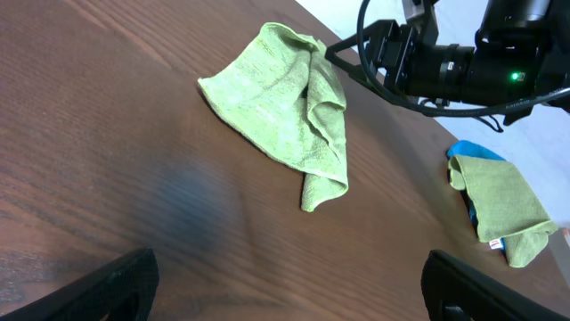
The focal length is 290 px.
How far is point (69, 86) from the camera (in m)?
0.220
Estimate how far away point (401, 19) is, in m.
0.592
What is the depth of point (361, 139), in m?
0.457
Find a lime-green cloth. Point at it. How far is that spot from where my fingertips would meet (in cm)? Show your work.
Where the fingertips would meet: at (284, 263), depth ≈ 9.5 cm
Lime-green cloth: at (289, 121), depth ≈ 35.2 cm
Ahead = object depth − fingertip depth = 35.2 − 9.5 = 25.7 cm
Right of the fingertips ≈ 0.4 cm
Down from the fingertips ≈ -8.1 cm
Straight-line distance = √(ahead² + right² + down²) = √(25.7² + 0.4² + (-8.1)²) = 26.9 cm
